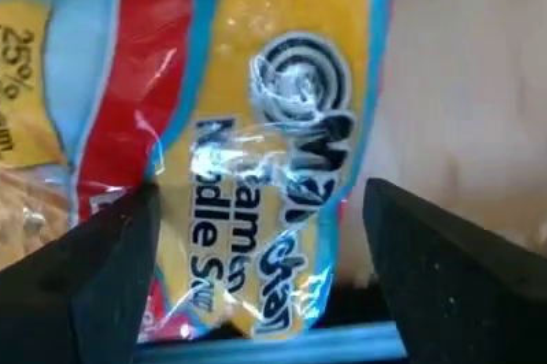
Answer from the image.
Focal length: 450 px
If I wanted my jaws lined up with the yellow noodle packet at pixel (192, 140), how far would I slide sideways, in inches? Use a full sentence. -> The left-right offset of the yellow noodle packet at pixel (192, 140) with respect to the end effector is 0.6 inches left.
